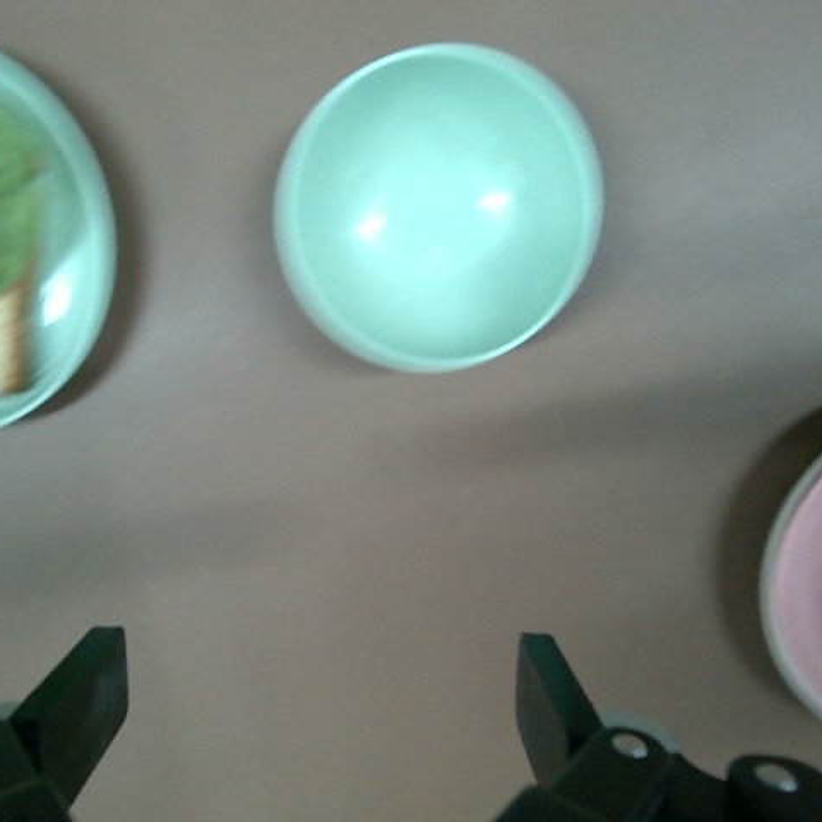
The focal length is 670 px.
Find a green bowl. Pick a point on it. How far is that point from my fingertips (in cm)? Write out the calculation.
Where the fingertips would meet: pixel (323, 669), depth ≈ 16.4 cm
Green bowl: pixel (439, 206), depth ≈ 32.8 cm
Ahead = object depth − fingertip depth = 32.8 − 16.4 = 16.4 cm
Right of the fingertips ≈ 4.7 cm
Down from the fingertips ≈ -16.7 cm
Straight-line distance = √(ahead² + right² + down²) = √(16.4² + 4.7² + (-16.7)²) = 23.9 cm
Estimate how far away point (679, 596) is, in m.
0.37
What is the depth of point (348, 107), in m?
0.29
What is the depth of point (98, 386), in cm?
36.5
